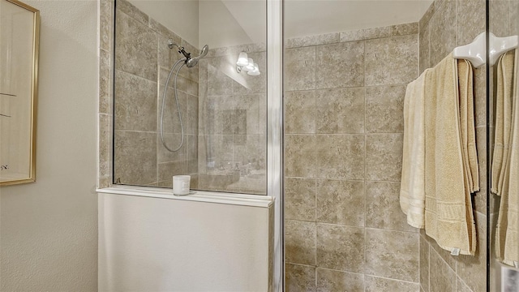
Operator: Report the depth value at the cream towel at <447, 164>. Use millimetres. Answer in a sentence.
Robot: The cream towel at <447, 164> is at a depth of 932 millimetres.
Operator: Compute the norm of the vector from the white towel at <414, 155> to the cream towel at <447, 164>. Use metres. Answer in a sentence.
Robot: The Euclidean distance from the white towel at <414, 155> to the cream towel at <447, 164> measures 0.185 metres.
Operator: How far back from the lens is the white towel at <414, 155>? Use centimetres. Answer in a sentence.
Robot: The camera sees the white towel at <414, 155> at a depth of 111.6 centimetres.
